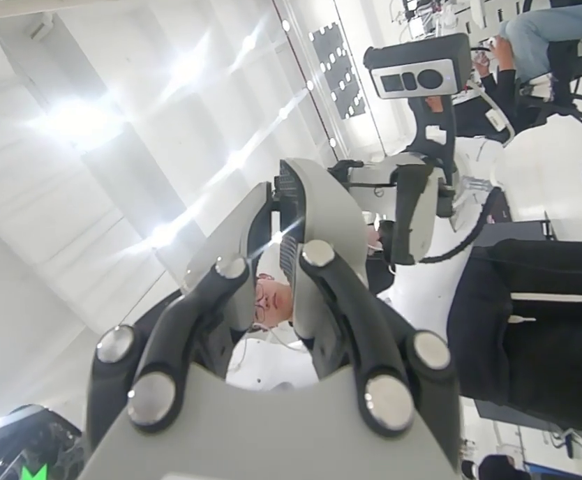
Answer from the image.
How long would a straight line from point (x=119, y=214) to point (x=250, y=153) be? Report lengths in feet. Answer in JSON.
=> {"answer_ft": 9.7}
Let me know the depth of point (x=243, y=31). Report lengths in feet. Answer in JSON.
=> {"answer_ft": 20.7}
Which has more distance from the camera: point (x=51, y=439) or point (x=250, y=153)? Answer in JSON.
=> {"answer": "point (x=250, y=153)"}
